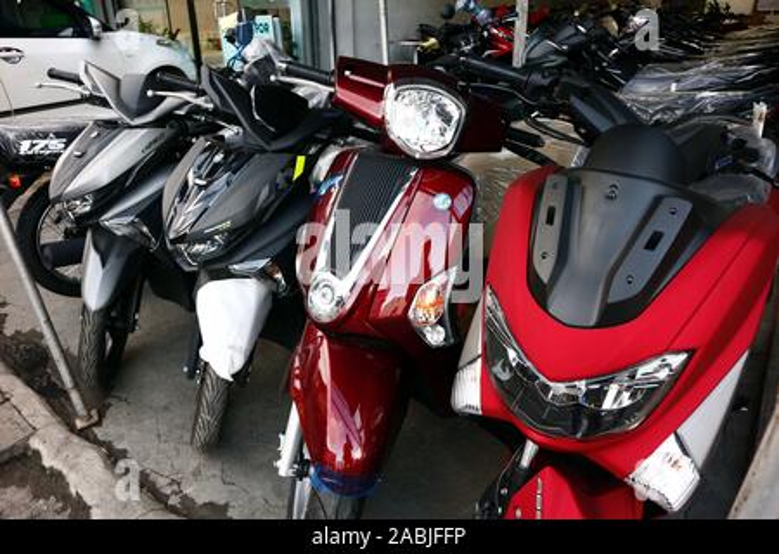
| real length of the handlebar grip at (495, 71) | 0.5 feet |
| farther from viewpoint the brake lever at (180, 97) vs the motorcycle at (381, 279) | the brake lever |
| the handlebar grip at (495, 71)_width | 0.1 feet |
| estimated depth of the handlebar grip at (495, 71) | 5.5 feet |
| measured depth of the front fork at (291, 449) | 5.5 feet |
